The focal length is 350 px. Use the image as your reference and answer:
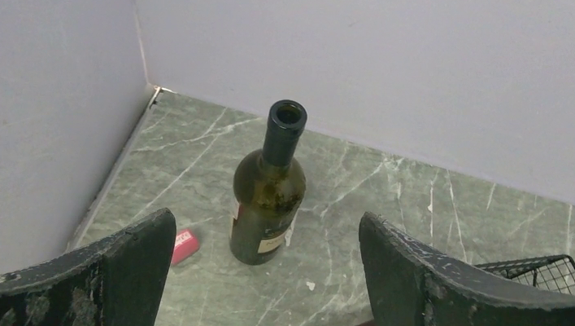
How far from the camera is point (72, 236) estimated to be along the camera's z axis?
1.542ft

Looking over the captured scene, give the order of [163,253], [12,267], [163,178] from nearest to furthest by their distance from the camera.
[163,253] → [12,267] → [163,178]

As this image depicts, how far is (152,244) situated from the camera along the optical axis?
0.398ft

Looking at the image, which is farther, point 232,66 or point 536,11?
point 232,66

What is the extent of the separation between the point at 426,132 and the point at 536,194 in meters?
0.257

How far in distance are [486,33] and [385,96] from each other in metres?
0.158

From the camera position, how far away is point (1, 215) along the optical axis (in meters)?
0.349

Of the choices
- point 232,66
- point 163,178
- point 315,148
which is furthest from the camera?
point 315,148

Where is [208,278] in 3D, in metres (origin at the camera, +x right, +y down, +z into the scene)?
(-0.107, 0.157, 0.470)

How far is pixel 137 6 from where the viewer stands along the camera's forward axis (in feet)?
1.714

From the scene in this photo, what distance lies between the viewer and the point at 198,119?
1.994ft

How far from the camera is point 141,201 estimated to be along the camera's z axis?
1.678ft

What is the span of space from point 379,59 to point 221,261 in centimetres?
36.3

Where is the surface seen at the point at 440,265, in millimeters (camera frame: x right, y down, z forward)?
(39, 26, 88)

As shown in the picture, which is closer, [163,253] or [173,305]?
[163,253]

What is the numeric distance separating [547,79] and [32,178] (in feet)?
2.146

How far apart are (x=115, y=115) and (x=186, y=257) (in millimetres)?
252

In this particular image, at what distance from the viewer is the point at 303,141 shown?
62.1cm

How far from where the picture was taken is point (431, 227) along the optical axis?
57.4 cm

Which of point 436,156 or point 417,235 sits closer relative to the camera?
point 417,235

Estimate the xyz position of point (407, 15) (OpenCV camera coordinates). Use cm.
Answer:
(15.2, -18.6, 45.0)

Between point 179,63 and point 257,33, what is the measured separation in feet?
0.522

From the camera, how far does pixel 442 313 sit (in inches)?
2.84
